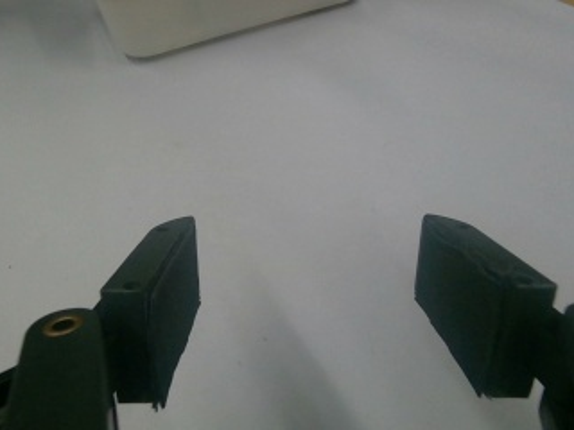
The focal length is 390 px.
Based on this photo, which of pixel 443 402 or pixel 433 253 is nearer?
pixel 433 253

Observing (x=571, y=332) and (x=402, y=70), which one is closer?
(x=571, y=332)

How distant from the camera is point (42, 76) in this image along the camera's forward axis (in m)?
0.284

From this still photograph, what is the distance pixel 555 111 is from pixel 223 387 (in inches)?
9.63

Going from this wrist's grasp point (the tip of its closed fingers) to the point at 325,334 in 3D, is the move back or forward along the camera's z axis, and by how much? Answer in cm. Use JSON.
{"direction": "forward", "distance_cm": 4.2}

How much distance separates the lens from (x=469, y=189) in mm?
200

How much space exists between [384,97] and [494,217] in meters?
0.107

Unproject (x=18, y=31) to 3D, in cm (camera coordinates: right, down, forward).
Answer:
(-23.5, -16.1, 33.2)

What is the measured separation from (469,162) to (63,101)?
26.1 cm

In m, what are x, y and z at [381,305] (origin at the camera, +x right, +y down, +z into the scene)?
(0.039, 0.037, 0.161)

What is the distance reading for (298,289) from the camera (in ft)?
0.548

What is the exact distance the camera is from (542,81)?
0.854 ft

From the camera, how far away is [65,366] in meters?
0.055

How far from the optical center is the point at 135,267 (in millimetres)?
74

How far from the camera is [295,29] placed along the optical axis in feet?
1.040

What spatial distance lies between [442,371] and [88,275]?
0.153 meters

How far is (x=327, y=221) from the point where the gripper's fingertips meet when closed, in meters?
0.079

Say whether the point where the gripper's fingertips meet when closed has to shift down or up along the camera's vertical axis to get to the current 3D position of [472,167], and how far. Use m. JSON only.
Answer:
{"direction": "up", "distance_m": 0.032}

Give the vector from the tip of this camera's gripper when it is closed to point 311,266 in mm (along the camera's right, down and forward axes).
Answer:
(5, 16, 62)

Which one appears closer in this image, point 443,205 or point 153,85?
point 443,205

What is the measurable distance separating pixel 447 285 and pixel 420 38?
0.891ft

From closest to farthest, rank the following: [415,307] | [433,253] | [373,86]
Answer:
[433,253] → [415,307] → [373,86]

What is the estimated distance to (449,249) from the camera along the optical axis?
3.35 inches

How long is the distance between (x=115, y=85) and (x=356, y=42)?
0.597ft

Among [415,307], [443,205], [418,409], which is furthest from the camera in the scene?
[443,205]

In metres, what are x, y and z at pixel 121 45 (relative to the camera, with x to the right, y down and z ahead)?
(-0.123, -0.126, 0.284)

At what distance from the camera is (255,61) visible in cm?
28.7
